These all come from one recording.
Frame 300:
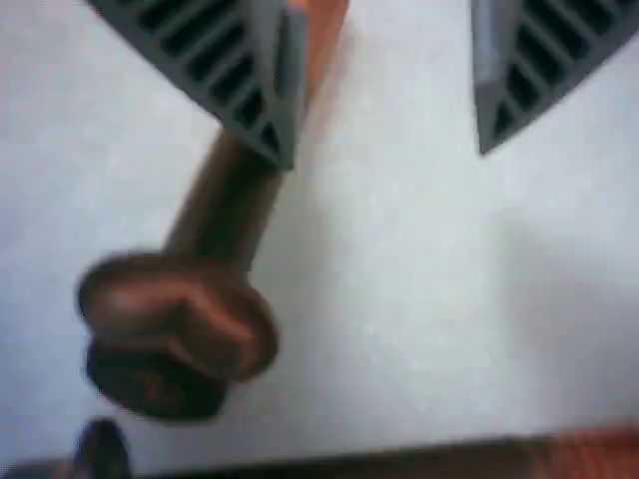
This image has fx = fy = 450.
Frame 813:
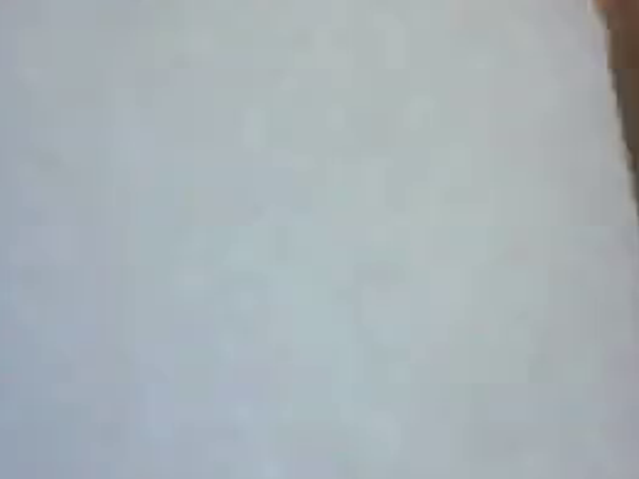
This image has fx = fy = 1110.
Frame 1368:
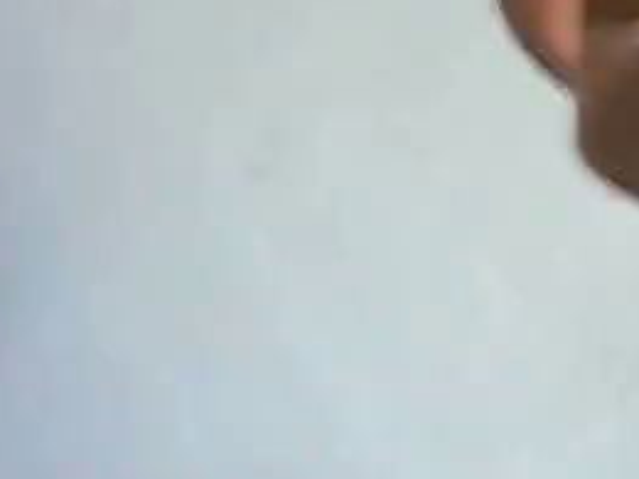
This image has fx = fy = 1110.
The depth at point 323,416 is 0.293 metres.
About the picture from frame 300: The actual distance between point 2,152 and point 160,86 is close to 0.062 metres.
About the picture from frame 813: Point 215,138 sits 0.185 metres from the camera.
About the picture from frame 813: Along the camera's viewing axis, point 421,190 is 0.184 metres out.
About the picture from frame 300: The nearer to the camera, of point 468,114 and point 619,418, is point 468,114.
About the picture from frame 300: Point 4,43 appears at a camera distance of 0.125 metres.
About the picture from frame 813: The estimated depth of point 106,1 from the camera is 0.175 metres.
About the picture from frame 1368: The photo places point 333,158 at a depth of 0.287 metres.
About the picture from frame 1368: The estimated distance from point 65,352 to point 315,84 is 0.100 metres.
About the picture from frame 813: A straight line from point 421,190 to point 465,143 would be 0.012 metres long.
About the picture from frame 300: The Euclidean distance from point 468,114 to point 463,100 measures 0.004 metres.
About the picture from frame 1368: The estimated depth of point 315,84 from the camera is 0.287 metres.
